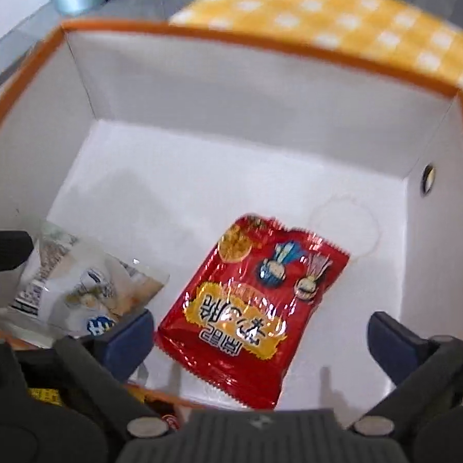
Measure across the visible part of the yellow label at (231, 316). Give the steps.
True span ≈ 5.9 cm
Endpoints: (197, 294), (276, 346)
Span in pixels = √((276 - 197)² + (346 - 294)²) = 95 px
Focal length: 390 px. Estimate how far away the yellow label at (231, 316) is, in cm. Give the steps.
Depth = focal length · true span / span in pixels = 390 · 5.9 / 95 = 24.2 cm
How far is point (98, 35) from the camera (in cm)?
23.5
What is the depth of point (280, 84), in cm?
25.4
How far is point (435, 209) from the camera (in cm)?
24.2
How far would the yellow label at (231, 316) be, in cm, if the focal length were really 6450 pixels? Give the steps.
Depth = focal length · true span / span in pixels = 6450 · 5.9 / 95 = 400.6 cm
